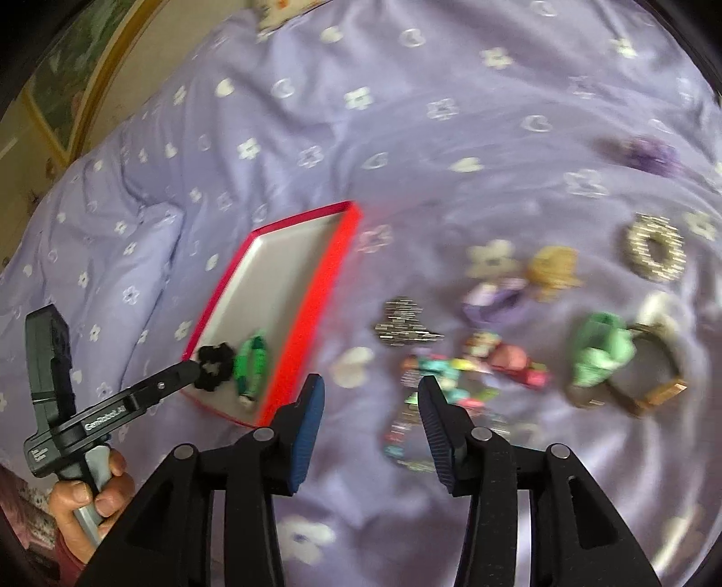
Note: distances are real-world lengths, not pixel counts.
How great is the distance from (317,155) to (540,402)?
0.49m

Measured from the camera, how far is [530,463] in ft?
0.21

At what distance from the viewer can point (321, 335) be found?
0.26 metres

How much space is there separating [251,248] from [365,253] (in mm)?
243

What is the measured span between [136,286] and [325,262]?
0.58 meters

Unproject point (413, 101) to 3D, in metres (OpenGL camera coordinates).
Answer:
(0.074, 0.336, -0.354)

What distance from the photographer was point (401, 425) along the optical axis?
0.17 metres

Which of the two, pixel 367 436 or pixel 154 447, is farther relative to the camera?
pixel 154 447

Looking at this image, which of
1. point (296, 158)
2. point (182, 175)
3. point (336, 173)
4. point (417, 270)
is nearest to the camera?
point (417, 270)

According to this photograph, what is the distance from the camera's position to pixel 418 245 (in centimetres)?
26.6

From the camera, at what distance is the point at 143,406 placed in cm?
12.7

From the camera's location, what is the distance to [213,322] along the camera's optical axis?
14.66 inches

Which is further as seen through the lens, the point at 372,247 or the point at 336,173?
the point at 336,173

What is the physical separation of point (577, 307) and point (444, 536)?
6.59 inches

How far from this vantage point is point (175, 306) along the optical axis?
0.50 meters

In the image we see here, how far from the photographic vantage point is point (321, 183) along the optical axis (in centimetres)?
42.7

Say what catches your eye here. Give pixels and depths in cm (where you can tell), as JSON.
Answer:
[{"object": "pillow", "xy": [90, 253]}, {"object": "black scrunchie", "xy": [215, 364], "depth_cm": 31.1}, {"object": "silver chain", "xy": [402, 328]}, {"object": "gold flower clip", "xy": [553, 269], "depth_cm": 15.3}, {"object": "green scrunchie", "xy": [598, 357], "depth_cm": 11.6}, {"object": "purple scrunchie", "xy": [645, 156]}]

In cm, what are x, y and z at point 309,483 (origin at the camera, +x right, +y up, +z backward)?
(-4.2, -12.7, -17.0)
